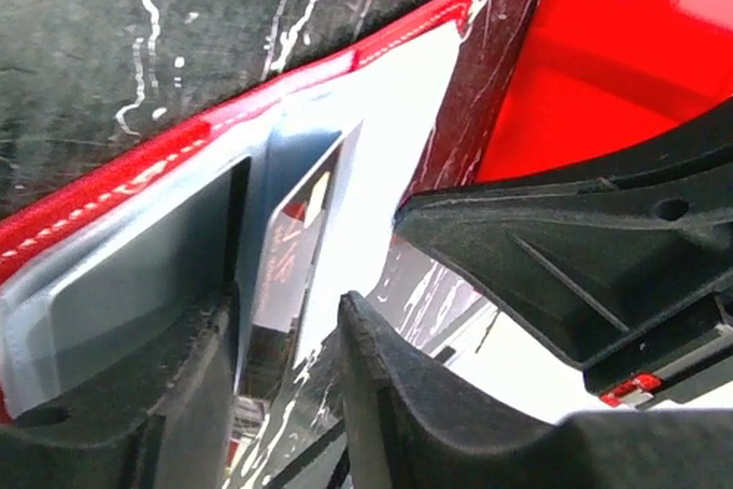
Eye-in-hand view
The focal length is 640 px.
The z-distance from the camera to the small red stitched folding wallet is 15.0 cm.
The horizontal offset in the image from the tool tip to the small red stitched folding wallet is 1.7 cm to the right.
